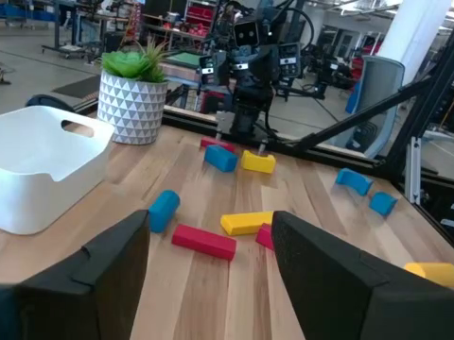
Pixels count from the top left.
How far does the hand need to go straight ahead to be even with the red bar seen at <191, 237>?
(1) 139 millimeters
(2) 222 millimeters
(2)
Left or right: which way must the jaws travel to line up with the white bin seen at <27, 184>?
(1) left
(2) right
(1)
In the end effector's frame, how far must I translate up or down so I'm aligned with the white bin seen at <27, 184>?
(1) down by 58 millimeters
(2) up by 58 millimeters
(1)
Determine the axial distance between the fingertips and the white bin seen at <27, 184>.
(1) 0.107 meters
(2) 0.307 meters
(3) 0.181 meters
(3)
